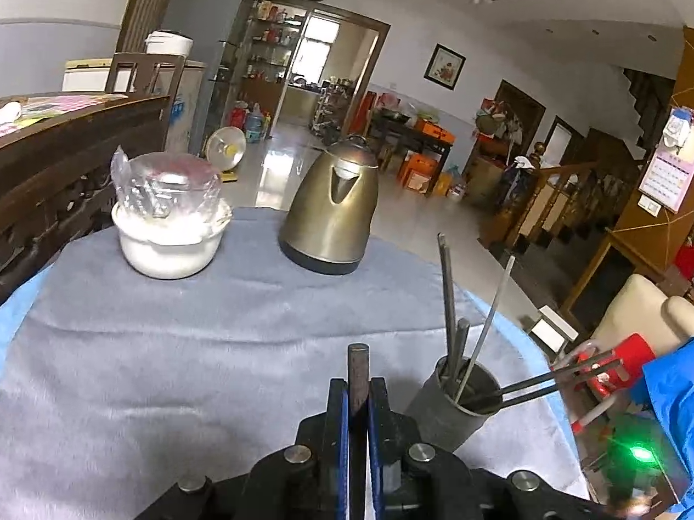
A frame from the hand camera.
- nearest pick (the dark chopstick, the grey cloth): The dark chopstick.
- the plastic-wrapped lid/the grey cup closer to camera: The grey cup.
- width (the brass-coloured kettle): 13.6 cm.
